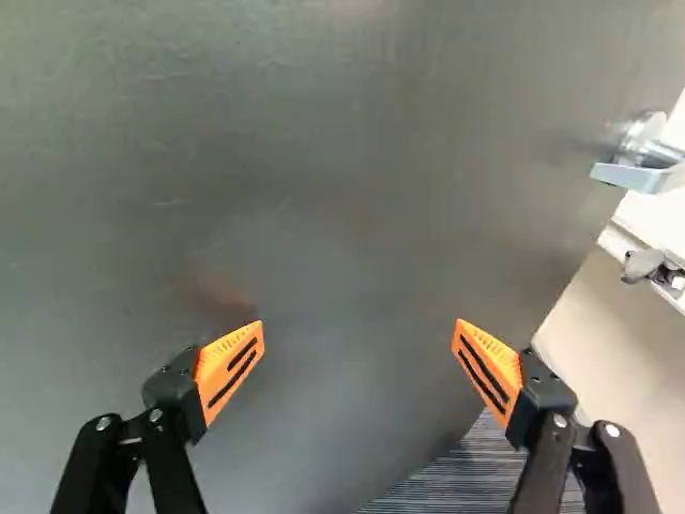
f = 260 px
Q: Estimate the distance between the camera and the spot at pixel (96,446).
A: about 9.0 centimeters
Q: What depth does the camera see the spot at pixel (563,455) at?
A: about 8.8 centimeters
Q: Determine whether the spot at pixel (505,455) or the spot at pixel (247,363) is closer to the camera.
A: the spot at pixel (247,363)
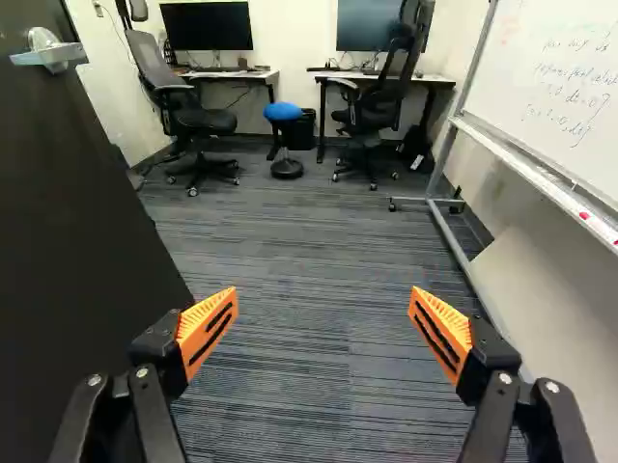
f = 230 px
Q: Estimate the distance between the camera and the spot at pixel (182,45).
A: about 217.8 centimeters
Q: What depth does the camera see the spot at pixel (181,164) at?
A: about 239.4 centimeters
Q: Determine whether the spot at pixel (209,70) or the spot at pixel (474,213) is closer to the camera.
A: the spot at pixel (474,213)
